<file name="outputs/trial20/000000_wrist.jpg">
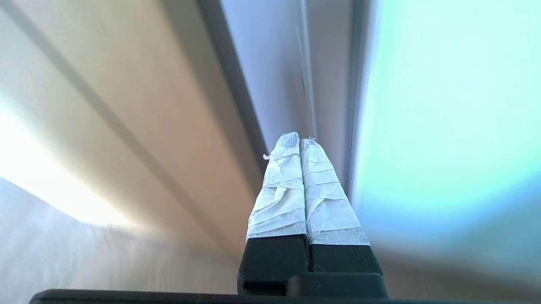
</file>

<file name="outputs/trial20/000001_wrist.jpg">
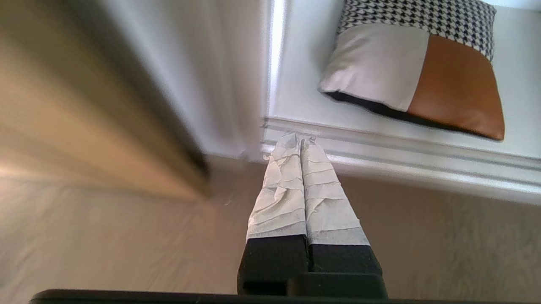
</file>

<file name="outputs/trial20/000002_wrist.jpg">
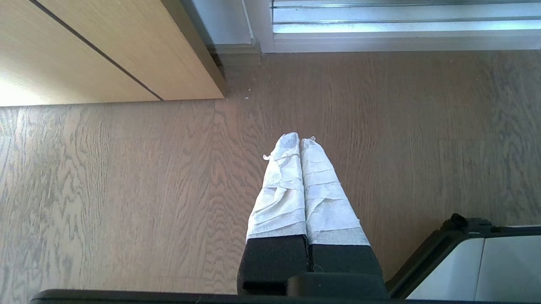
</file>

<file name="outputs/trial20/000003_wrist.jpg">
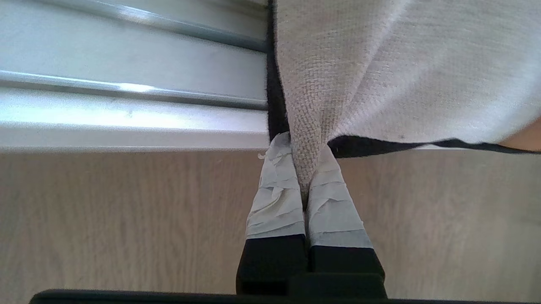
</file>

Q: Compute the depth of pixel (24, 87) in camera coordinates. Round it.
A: 6 inches
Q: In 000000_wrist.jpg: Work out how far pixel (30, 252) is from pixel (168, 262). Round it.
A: 22 inches
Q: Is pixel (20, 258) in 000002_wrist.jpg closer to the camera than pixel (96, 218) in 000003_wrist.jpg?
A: nope
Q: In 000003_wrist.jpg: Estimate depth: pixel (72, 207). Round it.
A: 9 inches
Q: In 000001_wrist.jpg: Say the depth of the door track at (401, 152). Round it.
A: 28 inches
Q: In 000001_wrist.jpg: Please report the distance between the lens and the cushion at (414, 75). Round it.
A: 24 inches
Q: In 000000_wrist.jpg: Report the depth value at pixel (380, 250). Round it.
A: 31 inches
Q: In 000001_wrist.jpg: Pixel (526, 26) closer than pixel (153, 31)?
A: nope
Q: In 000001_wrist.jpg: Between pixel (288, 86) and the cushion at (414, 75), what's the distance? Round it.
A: 12 inches
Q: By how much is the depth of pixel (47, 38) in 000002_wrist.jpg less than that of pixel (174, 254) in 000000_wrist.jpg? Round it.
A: 18 inches
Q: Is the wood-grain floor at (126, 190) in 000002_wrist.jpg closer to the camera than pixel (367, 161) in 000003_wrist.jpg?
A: nope
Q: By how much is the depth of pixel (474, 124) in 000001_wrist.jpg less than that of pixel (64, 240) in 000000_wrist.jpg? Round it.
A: 16 inches
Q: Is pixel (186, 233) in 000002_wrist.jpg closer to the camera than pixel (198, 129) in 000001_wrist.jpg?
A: nope
